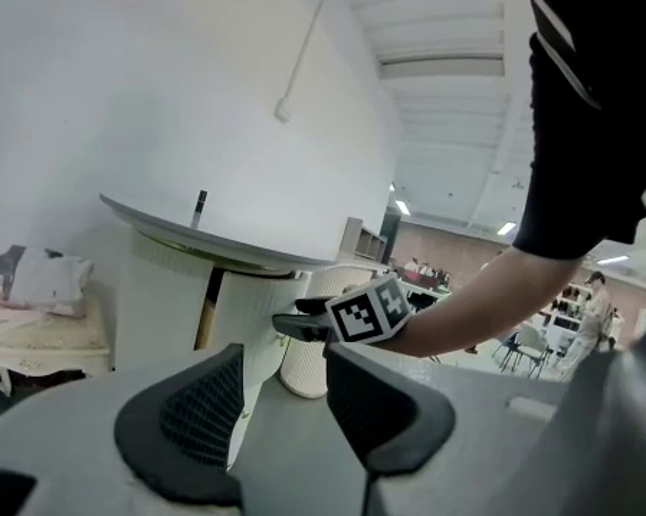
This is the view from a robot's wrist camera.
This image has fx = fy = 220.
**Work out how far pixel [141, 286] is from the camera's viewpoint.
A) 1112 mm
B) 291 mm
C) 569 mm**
B)

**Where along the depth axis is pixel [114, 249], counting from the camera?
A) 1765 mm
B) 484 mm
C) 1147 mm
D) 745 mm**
B)

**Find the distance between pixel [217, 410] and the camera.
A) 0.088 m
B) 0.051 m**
A)

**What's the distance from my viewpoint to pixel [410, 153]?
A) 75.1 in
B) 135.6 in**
B)

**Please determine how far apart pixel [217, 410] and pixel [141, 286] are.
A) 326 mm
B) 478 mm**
A)

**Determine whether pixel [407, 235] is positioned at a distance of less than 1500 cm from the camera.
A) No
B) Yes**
B)

